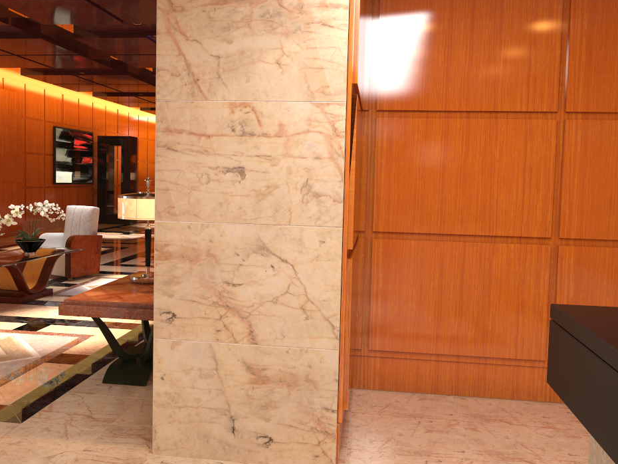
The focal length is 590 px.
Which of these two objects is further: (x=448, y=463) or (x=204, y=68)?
(x=448, y=463)

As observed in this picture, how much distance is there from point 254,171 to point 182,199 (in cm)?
39

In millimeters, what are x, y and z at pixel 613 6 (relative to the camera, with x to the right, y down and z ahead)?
(1886, -1397, 3636)

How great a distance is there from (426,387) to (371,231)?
3.64 ft

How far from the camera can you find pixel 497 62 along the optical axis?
374cm

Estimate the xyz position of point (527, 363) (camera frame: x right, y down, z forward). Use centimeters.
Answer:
(143, 86, 391)

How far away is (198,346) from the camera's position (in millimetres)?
2962

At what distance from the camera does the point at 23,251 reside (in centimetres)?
688

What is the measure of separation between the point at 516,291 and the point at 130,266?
665 cm

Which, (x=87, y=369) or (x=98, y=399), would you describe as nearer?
(x=98, y=399)

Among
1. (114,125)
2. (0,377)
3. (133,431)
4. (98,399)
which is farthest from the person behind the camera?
(114,125)

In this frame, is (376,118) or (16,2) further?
(16,2)

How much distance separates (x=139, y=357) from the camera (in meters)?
4.29

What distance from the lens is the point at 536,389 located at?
393 cm

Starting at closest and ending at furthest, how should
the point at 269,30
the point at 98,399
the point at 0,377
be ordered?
the point at 269,30 < the point at 98,399 < the point at 0,377

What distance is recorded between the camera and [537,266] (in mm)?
3827

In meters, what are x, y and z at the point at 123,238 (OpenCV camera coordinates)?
(-4.13, 0.14, 13.07)

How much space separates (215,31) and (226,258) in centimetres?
111

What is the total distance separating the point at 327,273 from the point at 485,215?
147cm

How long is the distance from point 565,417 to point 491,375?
0.49 meters

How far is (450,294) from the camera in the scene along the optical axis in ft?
12.8

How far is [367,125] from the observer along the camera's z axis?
387cm

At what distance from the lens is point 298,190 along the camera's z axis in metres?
2.84
